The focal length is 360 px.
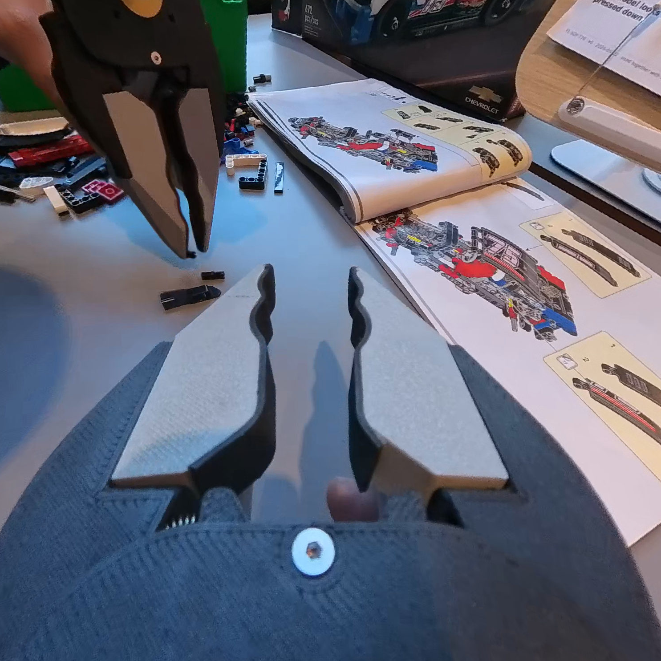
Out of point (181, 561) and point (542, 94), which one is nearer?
point (181, 561)

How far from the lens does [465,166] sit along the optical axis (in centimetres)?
31.1

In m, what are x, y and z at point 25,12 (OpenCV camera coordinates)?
(-0.154, -0.161, 0.162)

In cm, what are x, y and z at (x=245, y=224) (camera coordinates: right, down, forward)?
(-7.1, -8.9, 28.7)

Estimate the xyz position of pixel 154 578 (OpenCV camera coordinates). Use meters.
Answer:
(-0.023, 0.032, 0.048)

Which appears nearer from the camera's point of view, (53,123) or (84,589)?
(84,589)

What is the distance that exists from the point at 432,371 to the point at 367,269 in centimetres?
19.0

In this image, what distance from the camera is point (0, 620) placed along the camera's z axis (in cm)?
4.7

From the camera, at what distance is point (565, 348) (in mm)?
240

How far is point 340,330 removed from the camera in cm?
23.5

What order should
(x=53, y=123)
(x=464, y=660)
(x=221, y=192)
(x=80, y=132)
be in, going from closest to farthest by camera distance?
(x=464, y=660) < (x=80, y=132) < (x=221, y=192) < (x=53, y=123)

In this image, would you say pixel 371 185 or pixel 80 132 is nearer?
pixel 80 132

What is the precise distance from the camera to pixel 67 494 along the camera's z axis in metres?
0.060

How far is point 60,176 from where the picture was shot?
302 millimetres

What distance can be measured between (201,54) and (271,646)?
10.14 inches

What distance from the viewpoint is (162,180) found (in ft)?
0.661

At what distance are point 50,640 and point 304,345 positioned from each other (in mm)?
185

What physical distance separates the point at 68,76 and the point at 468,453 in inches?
8.65

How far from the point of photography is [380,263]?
0.272m

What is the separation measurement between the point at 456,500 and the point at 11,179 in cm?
40.2

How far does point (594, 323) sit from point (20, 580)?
0.999ft

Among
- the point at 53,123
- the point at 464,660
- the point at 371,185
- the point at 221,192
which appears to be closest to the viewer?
the point at 464,660

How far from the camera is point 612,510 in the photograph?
0.613 ft
